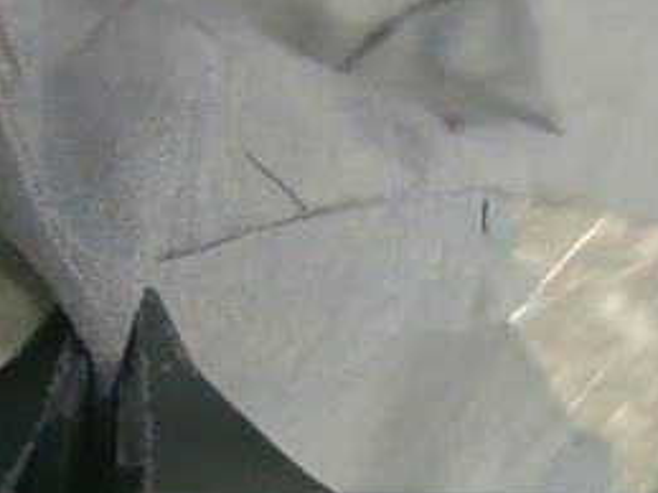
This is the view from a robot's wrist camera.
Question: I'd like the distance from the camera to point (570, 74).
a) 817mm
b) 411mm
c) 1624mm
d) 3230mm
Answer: b) 411mm

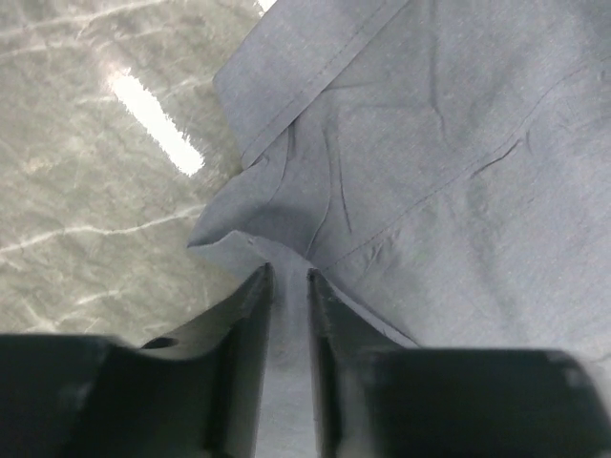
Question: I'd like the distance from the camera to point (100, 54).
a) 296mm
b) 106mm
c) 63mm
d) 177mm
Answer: d) 177mm

